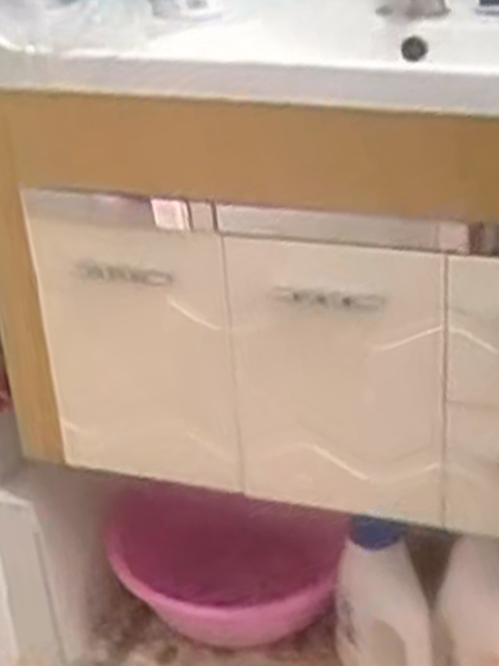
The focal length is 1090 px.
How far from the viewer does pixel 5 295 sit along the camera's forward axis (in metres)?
1.269

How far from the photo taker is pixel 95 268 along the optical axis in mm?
1099

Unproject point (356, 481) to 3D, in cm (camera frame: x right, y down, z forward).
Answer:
(10.8, 14.9, 109.7)

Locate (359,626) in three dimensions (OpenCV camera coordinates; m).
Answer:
(0.132, 0.348, 1.293)

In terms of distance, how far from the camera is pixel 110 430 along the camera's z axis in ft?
4.050

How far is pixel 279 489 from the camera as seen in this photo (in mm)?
1157

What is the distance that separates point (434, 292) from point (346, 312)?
0.286 ft

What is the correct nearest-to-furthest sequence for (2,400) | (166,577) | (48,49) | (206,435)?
(48,49), (206,435), (2,400), (166,577)

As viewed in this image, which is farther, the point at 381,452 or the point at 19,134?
the point at 19,134

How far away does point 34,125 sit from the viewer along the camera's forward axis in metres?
1.262

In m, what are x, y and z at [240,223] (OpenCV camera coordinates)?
(-0.008, -0.103, 1.027)

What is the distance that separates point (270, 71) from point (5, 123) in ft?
1.412

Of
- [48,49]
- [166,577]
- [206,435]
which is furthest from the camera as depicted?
[166,577]

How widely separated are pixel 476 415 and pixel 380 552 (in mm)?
316

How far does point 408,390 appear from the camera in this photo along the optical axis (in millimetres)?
1030

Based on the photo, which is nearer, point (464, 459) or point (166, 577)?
point (464, 459)

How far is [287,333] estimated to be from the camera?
1.048 metres

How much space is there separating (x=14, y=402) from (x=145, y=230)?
30.6 cm

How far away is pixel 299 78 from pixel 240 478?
0.449 metres

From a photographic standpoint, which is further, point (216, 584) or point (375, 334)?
point (216, 584)

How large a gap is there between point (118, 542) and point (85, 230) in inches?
19.64

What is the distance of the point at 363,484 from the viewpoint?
109.5cm

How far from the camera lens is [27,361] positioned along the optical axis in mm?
1283
